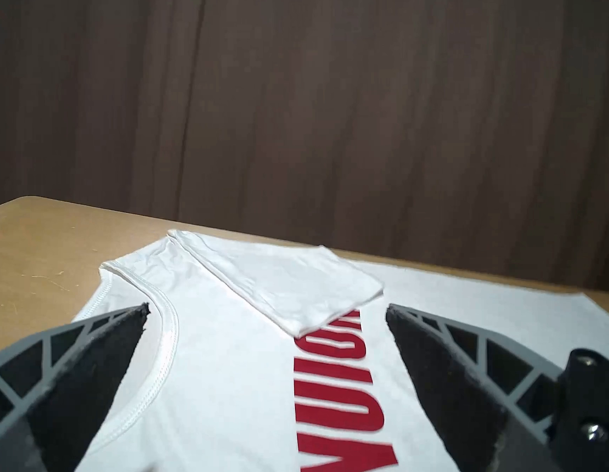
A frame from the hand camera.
What is the distance between the camera and the neckline located at 163,349?
~0.240 m
Which one is more distant from the lens: the spot at pixel 12,316 or the spot at pixel 432,301?
the spot at pixel 432,301
Which sits in front relative to the camera, the spot at pixel 59,43 or the spot at pixel 550,222?
the spot at pixel 59,43
Which is farther away in this picture, the spot at pixel 391,206 or the spot at pixel 301,263?
the spot at pixel 391,206
